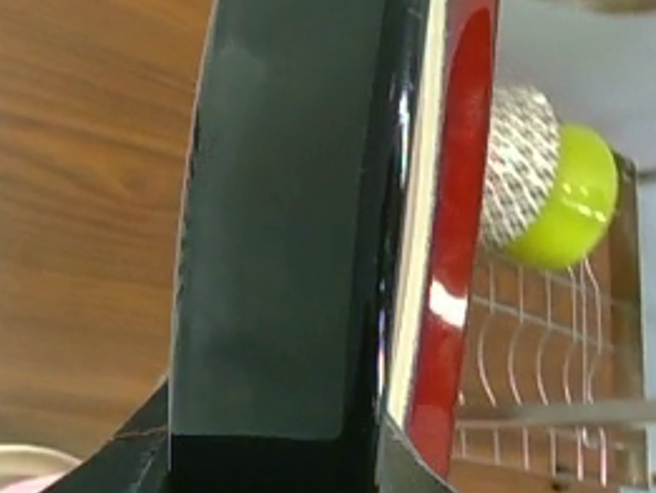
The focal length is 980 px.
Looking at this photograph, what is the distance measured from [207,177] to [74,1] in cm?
45.9

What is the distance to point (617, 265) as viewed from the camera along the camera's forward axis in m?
0.847

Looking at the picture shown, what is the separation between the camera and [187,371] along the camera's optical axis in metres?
0.098

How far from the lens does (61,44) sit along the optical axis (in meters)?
0.512

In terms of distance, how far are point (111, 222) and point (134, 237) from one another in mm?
16

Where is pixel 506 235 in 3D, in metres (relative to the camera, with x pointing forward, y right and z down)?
(0.648, 0.118, -0.008)

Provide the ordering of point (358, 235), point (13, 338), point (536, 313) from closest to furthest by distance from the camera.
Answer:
point (358, 235), point (13, 338), point (536, 313)

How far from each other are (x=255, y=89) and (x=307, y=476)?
38mm

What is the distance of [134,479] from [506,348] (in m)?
0.667

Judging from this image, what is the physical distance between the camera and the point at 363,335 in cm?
9.0

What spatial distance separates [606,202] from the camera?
0.684 meters

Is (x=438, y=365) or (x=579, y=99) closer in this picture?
(x=438, y=365)

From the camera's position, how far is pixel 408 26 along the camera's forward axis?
0.300 feet

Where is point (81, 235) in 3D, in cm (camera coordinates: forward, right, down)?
(51.0, -12.8, -0.6)

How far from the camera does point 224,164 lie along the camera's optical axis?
0.097 m

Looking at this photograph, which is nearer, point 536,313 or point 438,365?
point 438,365

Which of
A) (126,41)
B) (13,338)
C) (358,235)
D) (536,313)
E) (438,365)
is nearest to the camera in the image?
(358,235)

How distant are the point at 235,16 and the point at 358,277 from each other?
0.030 metres

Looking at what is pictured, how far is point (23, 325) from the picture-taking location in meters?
0.480

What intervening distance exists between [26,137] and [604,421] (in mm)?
309

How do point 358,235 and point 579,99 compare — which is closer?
point 358,235

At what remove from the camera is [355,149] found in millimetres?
91

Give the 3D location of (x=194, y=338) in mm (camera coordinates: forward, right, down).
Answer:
(98, -13, 9)
